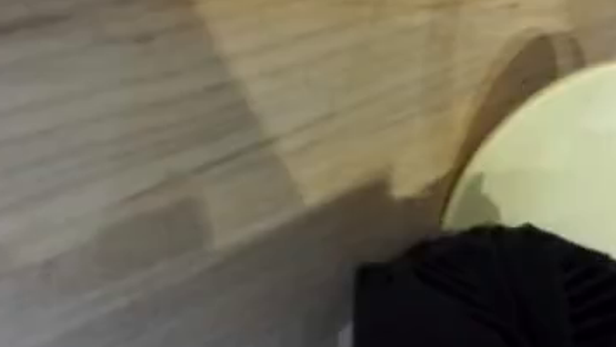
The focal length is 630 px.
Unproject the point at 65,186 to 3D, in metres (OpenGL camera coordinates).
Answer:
(-0.039, -0.002, -0.103)

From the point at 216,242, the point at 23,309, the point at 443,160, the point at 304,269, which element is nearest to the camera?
the point at 23,309

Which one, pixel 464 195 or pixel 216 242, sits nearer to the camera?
pixel 216 242

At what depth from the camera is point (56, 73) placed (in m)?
0.10

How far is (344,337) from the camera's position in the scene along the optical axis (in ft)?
0.58

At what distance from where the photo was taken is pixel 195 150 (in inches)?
4.67

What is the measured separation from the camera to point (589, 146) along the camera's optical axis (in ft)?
0.66

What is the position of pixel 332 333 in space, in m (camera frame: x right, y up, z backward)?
(0.007, -0.044, -0.171)

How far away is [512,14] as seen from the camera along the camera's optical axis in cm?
18.5

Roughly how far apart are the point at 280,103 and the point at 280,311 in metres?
0.05

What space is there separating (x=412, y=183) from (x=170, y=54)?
88 mm

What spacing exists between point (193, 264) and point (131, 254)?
0.01 metres

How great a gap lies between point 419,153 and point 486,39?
39mm

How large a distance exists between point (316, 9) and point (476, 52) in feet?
0.22

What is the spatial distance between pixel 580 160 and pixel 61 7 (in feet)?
0.55

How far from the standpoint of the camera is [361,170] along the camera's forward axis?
15.7 cm

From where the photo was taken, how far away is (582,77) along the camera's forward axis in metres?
0.19

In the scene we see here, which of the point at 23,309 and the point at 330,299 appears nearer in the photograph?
the point at 23,309

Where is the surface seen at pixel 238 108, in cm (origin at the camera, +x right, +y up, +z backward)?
(-1.3, 1.2, -12.3)

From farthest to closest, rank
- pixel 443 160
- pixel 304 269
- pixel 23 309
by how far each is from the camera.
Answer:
1. pixel 443 160
2. pixel 304 269
3. pixel 23 309

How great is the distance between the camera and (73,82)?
0.10 m

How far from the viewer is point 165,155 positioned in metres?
0.11
